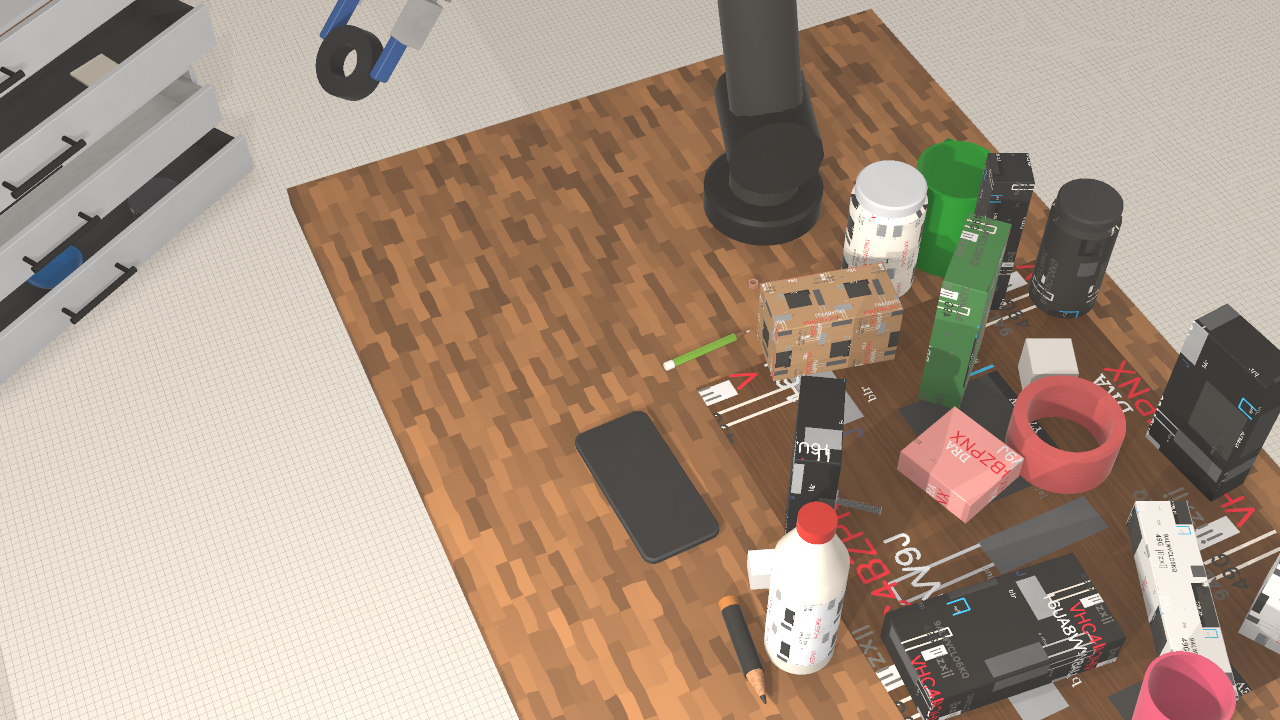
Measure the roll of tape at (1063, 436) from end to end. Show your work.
Actual size: about 11.0 cm
Opposite edges: (1046, 490), (1083, 379)
Apparent size = sqrt((1083 - 1046)^2 + (490 - 379)^2) = 117 px
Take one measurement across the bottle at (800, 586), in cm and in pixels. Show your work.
Actual size: about 5.8 cm
Opposite edges: (770, 583), (844, 592)
Apparent size = sqrt((844 - 770)^2 + (592 - 583)^2) = 75 px
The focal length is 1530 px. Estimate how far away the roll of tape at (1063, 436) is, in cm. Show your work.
Depth = focal length * actual size / apparent size = 1530 * 11.0 / 117 = 143.8 cm
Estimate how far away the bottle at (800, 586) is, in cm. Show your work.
Depth = focal length * actual size / apparent size = 1530 * 5.8 / 75 = 118.3 cm
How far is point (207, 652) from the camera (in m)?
2.009
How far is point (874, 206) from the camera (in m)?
1.434
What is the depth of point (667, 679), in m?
1.268
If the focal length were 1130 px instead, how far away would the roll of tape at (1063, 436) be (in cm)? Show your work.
Depth = focal length * actual size / apparent size = 1130 * 11.0 / 117 = 106.2 cm
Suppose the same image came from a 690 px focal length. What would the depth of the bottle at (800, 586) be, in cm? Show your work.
Depth = focal length * actual size / apparent size = 690 * 5.8 / 75 = 53.4 cm
